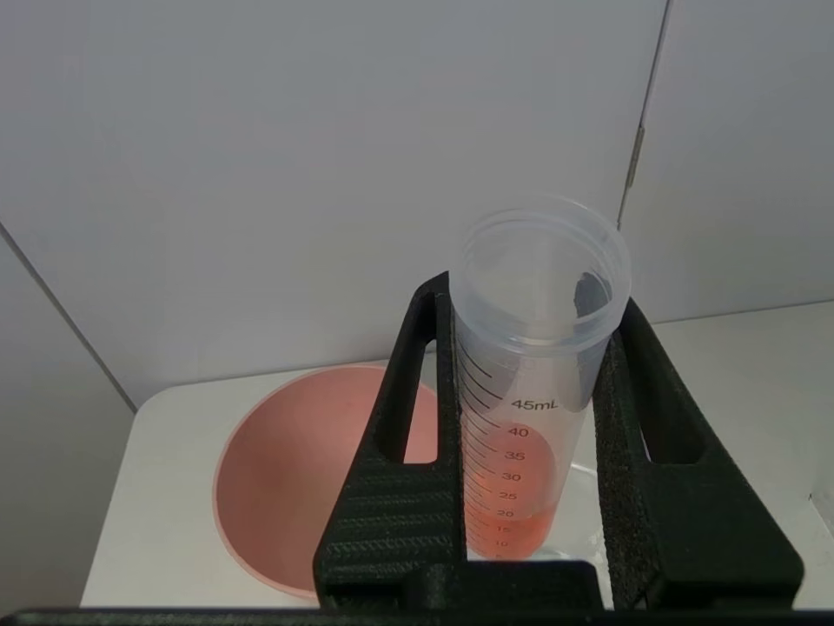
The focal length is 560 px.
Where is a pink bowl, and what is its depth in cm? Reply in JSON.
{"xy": [292, 444], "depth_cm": 38.2}
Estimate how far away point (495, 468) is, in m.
0.126
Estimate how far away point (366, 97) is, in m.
0.317
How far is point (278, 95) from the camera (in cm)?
30.6
